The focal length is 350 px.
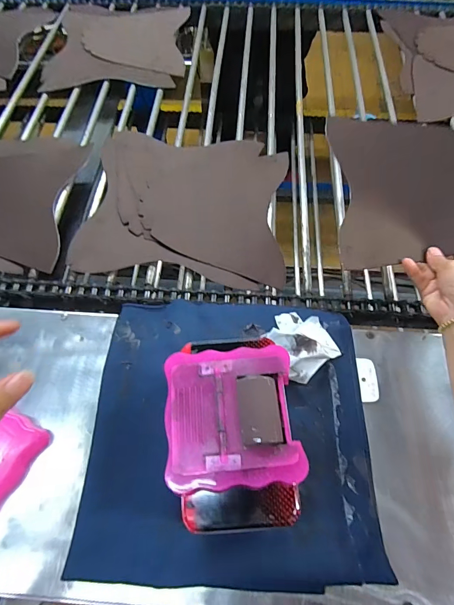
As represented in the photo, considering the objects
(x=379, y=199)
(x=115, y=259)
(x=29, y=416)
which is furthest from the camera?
(x=379, y=199)

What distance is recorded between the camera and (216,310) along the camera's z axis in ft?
1.531

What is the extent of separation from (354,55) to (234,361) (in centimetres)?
79.1

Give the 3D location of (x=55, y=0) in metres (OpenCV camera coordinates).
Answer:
(-0.428, -0.753, 0.876)

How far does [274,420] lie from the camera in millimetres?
281

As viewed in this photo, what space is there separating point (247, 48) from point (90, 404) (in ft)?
2.653

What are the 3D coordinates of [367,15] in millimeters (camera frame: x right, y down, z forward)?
(333, -682, 836)

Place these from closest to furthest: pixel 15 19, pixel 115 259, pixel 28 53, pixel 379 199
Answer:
pixel 115 259 < pixel 379 199 < pixel 28 53 < pixel 15 19

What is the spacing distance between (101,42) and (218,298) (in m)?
0.683

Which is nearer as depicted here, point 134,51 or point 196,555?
point 196,555

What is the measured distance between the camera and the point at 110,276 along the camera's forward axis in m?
0.511

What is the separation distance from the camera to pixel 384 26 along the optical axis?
808 millimetres

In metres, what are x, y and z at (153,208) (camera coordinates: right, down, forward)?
(-0.118, -0.151, 0.565)

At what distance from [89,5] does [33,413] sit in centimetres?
98.7

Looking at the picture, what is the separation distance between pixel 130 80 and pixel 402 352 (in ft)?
2.393

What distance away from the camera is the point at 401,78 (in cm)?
71.8

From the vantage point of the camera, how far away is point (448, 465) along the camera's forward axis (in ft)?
1.261

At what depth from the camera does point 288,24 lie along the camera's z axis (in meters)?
0.829

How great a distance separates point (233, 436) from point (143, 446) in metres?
0.155

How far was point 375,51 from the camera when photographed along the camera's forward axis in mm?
764

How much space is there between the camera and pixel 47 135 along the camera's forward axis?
0.670 metres

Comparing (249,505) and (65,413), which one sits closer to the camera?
(249,505)

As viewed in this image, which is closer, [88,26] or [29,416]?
[29,416]
